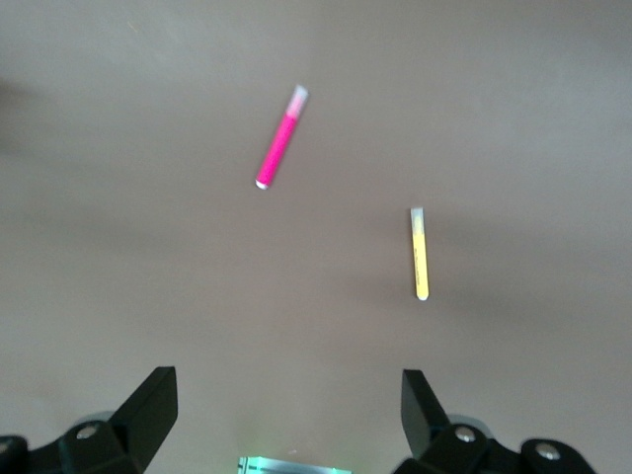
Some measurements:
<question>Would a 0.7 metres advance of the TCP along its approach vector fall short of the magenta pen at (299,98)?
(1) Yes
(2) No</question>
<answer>(2)</answer>
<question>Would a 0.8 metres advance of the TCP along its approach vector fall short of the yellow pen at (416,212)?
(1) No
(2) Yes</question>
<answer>(1)</answer>
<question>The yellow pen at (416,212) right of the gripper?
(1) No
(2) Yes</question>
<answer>(2)</answer>
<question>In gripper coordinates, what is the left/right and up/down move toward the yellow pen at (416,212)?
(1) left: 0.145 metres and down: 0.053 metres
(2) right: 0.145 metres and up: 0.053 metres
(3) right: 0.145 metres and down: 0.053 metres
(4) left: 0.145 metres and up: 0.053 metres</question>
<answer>(2)</answer>
